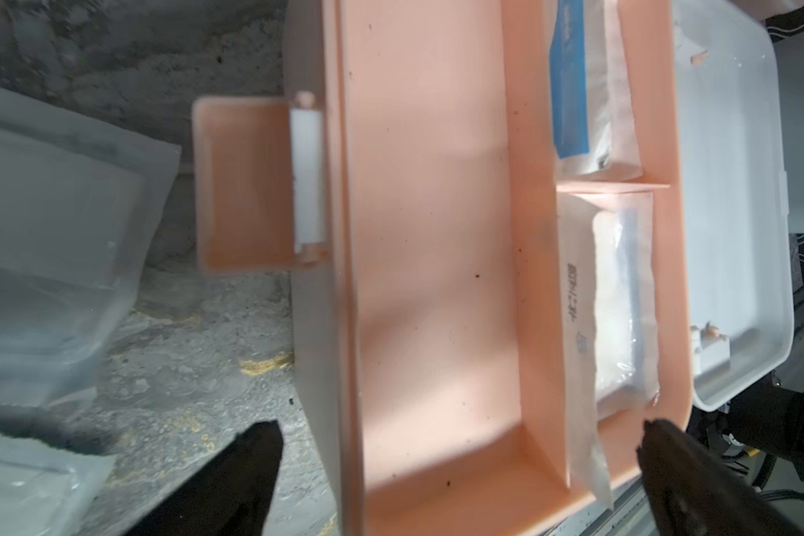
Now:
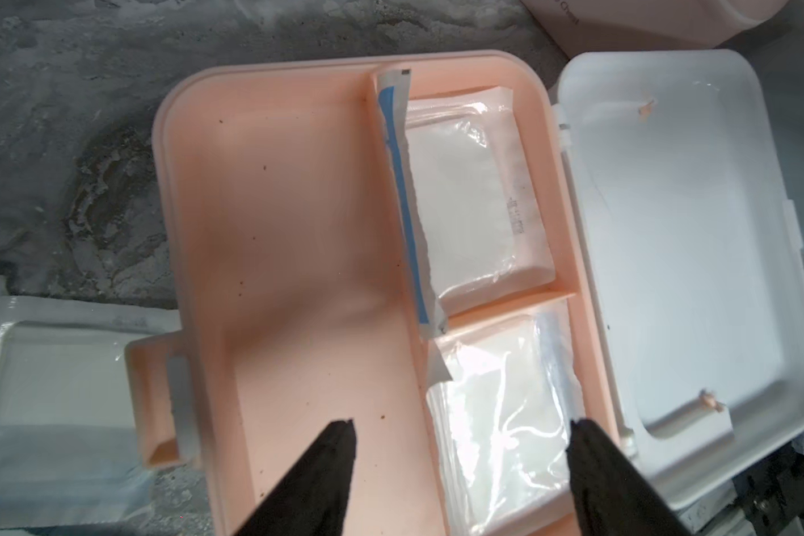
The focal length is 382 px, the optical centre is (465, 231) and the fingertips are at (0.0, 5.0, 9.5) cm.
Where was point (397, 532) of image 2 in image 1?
[478, 405]
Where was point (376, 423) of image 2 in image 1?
[470, 282]
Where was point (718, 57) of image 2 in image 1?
[756, 33]
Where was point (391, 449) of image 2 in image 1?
[481, 314]
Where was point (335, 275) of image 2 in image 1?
[449, 104]
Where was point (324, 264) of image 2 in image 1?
[442, 87]
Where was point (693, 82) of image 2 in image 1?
[733, 47]
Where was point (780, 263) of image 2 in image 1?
[768, 226]
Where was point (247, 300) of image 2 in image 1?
[360, 96]
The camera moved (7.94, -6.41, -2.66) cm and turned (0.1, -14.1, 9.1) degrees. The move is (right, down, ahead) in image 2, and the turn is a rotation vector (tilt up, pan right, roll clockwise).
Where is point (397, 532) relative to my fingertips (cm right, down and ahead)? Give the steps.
Same point in image 1: (478, 405)
Lens distortion: small
With the camera's turn undone = (478, 405) rotated by (-0.1, 14.1, -9.1) degrees = (604, 402)
Disparity in x = 604 - 397 = 207 px
Pixels from centre = 604 - 465 = 139 px
Depth = (focal length * move right - pixels from centre * move ahead) / disparity = (382 * 7.94 - 139 * (-2.66)) / 207 = (3033.08 - (-369.74)) / 207 = 3402.82 / 207 = 16.4 cm
Right of the camera: about -2.9 cm
Down from the camera: about 12.1 cm
Offset = (right, down, depth) - fingertips = (-2.9, 12.1, 16.4) - (0.0, 5.0, 9.5) = (-2.9, 7.1, 6.9) cm
Would the fingertips close on that exact spot? no
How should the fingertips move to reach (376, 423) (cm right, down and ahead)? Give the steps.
Same point in image 1: (470, 282)
Lens distortion: small
With the camera's turn undone = (470, 282) rotated by (-0.1, 14.1, -9.1) degrees = (574, 275)
Disparity in x = 574 - 376 = 198 px
Pixels from centre = 574 - 465 = 109 px
Depth = (focal length * move right - pixels from centre * move ahead) / disparity = (382 * 7.94 - 109 * (-2.66)) / 198 = (3033.08 - (-289.94)) / 198 = 3323.02 / 198 = 16.8 cm
Right of the camera: about -3.9 cm
Down from the camera: about 7.9 cm
Offset = (right, down, depth) - fingertips = (-3.9, 7.9, 16.8) - (0.0, 5.0, 9.5) = (-3.9, 2.9, 7.3) cm
Would the fingertips close on that exact spot? no
